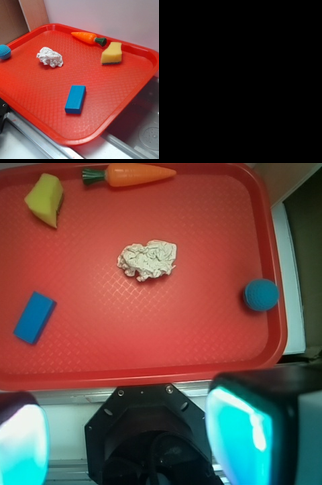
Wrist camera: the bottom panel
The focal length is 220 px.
The estimated depth of the surface at (191, 194) from the camera is 30.4 cm.
The image puts the ball at (261, 293) at a depth of 27.4 cm.
The distance between the lens and the surface at (311, 264) is 29.7 cm.
Taking depth into account, the surface at (49, 267) and the ball at (261, 293) are 26.3 cm apart.
The surface at (49, 267) sits 26.8 cm from the camera.
From the surface at (188, 177) to the surface at (119, 288) it is 18.4 cm.
The surface at (296, 198) and the surface at (311, 264) sit about 9.5 cm from each other.
The distance between the lens and the surface at (296, 198) is 30.6 cm.
